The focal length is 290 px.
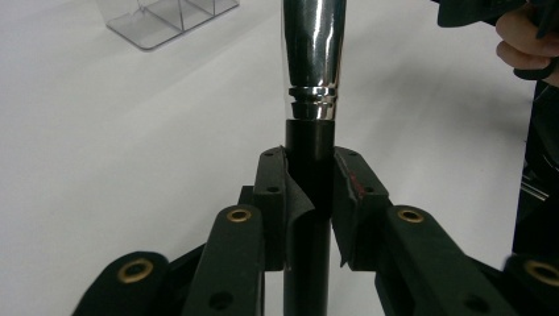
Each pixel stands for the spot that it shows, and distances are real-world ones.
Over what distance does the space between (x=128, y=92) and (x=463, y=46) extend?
1.203 ft

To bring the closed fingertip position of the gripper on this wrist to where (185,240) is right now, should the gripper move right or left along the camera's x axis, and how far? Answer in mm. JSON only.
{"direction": "left", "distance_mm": 64}

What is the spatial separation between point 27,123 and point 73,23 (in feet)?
0.398

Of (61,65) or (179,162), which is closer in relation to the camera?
(179,162)

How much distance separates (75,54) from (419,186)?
296 millimetres

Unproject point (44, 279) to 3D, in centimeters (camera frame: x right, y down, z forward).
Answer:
(-12.0, 6.2, 14.4)

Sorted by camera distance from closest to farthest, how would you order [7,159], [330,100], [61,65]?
[330,100] → [7,159] → [61,65]

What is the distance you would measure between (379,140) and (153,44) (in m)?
0.212

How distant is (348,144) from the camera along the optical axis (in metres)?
0.225

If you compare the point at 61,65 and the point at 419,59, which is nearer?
the point at 61,65

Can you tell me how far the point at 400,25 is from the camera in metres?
0.345

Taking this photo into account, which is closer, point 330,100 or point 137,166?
point 330,100

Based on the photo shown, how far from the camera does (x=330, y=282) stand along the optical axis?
0.163 meters

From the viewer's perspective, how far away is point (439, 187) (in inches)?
8.40

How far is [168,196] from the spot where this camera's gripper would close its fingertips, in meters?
0.105

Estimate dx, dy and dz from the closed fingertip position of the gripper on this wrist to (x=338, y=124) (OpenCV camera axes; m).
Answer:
(0.038, -0.035, 0.122)

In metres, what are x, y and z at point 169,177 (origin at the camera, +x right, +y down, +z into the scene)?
(-0.072, 0.012, 0.187)

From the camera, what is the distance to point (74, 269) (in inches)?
5.87

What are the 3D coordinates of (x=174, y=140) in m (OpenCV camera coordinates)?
(-0.075, -0.013, 0.204)

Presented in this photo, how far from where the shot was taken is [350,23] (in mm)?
329

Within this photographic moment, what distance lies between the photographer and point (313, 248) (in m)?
0.091

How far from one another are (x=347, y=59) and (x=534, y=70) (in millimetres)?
148

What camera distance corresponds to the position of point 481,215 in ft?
0.671

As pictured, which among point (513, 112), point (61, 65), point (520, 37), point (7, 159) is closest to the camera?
point (7, 159)

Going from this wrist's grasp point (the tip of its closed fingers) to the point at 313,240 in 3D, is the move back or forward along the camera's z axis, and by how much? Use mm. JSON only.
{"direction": "back", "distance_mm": 24}

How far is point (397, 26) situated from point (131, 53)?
0.968 feet

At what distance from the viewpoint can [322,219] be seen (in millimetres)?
89
